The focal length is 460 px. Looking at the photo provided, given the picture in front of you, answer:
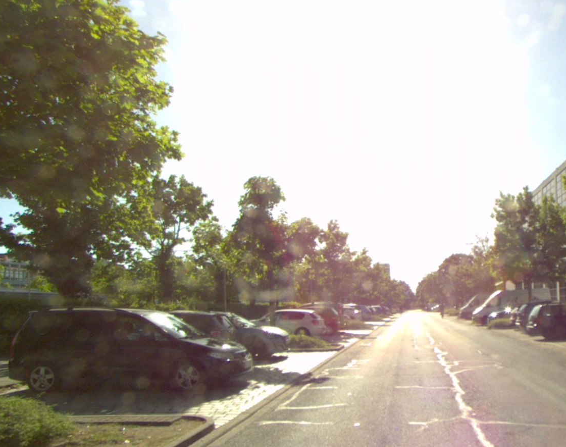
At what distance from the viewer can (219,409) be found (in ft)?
26.4

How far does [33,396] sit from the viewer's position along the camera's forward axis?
9625 mm

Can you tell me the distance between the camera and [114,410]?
8.42 m

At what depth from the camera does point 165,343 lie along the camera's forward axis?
35.2 feet

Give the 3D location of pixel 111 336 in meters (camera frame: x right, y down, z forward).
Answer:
(-3.14, 2.26, 10.02)

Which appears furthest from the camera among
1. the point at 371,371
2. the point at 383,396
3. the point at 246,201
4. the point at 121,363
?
the point at 246,201

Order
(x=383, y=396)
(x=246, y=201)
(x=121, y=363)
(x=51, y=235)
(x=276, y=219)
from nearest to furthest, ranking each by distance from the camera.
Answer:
(x=383, y=396) < (x=121, y=363) < (x=276, y=219) < (x=246, y=201) < (x=51, y=235)

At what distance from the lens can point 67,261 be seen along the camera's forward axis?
21.3 m

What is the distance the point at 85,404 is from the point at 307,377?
14.2 feet

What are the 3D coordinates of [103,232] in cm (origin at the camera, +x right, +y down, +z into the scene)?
(-645, 54, 2064)

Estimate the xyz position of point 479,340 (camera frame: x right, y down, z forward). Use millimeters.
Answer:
(8443, 4934, 18296)

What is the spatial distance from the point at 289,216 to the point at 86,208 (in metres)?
9.54

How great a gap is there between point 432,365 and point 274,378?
428 centimetres

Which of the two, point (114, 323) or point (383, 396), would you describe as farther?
point (114, 323)

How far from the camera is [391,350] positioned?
52.0 ft

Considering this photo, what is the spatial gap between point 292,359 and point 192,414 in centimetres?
728

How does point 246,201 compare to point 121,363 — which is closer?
point 121,363

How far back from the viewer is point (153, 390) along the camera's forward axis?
9.01 m

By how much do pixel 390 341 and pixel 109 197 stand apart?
15275 mm

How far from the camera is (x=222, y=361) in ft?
30.1

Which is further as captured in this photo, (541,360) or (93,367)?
(541,360)

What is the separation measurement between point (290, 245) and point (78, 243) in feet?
27.8

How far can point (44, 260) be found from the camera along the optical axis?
836 inches
